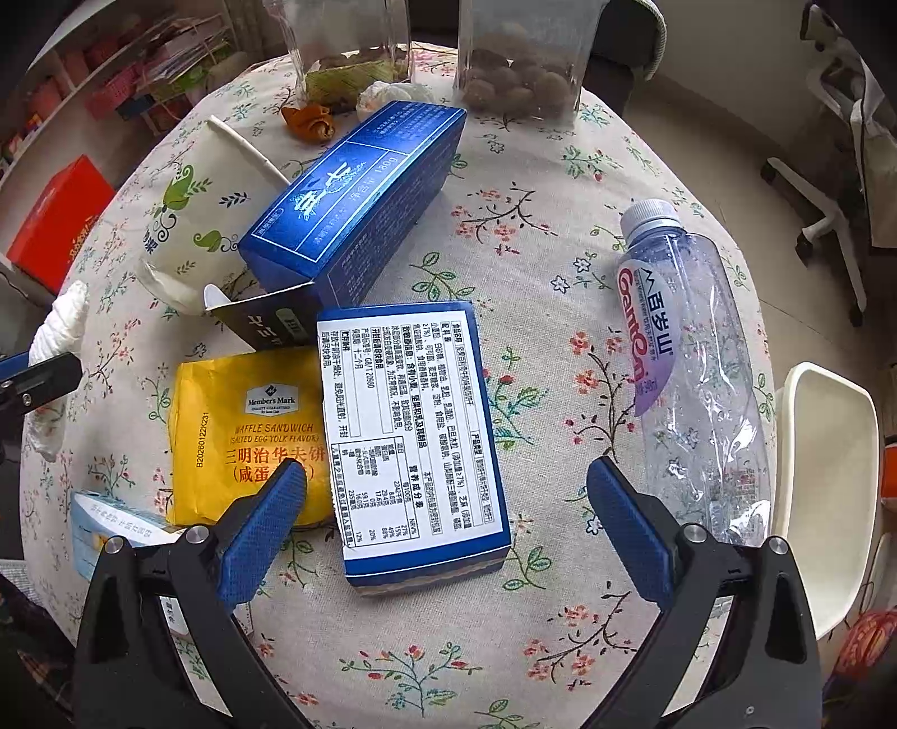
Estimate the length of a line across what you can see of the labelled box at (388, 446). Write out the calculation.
Physical size ≈ 5.4 cm
Edge pixels: (329, 456), (492, 431)
Size in the image = √((492 - 329)² + (456 - 431)²) = 165 px
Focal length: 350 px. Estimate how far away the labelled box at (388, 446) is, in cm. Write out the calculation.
Distance from the camera = focal length × physical size / size in the image = 350 × 5.4 / 165 = 11.5 cm
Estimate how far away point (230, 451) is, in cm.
11.2
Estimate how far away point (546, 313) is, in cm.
15.3
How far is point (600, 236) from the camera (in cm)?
16.8
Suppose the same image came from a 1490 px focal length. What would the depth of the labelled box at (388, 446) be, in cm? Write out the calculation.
Distance from the camera = focal length × physical size / size in the image = 1490 × 5.4 / 165 = 48.8 cm
